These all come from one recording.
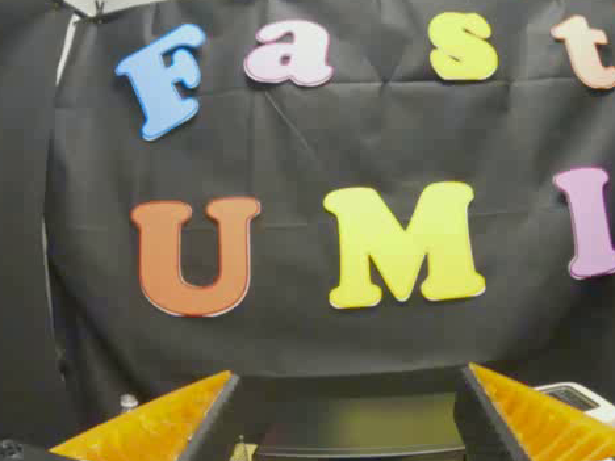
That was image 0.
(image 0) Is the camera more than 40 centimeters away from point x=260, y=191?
yes

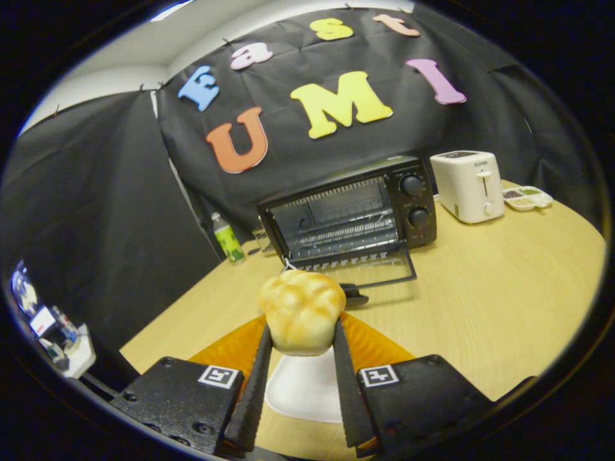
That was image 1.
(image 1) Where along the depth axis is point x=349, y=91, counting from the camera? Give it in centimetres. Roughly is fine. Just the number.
64

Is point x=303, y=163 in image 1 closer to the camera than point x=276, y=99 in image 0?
yes

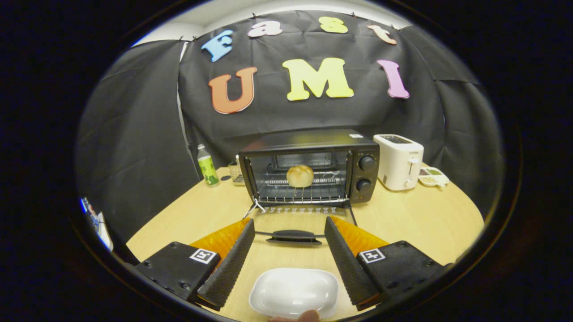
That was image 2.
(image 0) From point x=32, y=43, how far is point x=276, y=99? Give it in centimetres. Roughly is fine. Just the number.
80

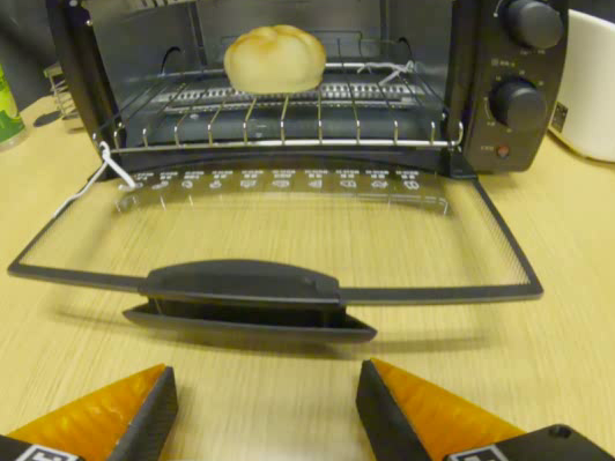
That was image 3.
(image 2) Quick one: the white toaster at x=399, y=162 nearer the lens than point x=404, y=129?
yes

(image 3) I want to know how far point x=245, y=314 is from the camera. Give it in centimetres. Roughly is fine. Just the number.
15

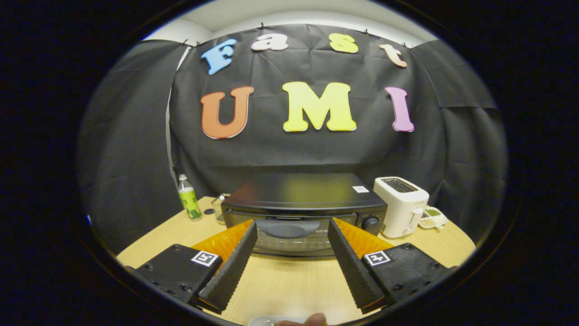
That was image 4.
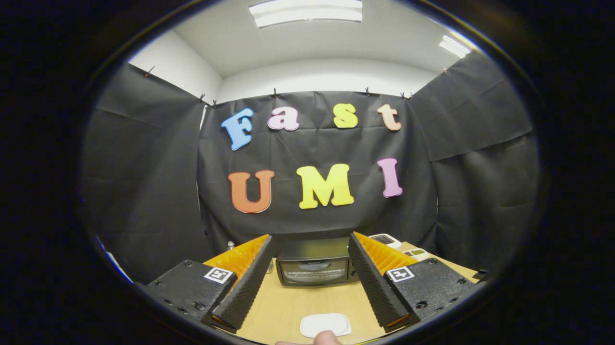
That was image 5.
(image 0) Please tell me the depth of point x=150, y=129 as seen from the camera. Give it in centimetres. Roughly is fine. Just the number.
105

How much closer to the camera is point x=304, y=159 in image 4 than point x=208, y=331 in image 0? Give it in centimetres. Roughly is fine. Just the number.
27

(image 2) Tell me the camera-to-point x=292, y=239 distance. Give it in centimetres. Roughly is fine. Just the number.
25

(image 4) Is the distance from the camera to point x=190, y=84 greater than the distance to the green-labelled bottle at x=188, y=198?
yes

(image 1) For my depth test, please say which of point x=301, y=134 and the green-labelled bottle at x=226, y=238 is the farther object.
point x=301, y=134

